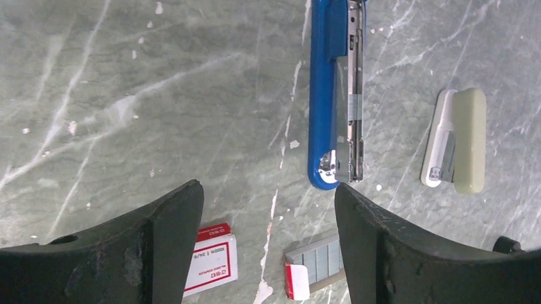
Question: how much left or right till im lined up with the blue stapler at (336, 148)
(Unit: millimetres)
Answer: right: 49

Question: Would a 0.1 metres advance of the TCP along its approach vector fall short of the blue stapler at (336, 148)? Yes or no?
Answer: no

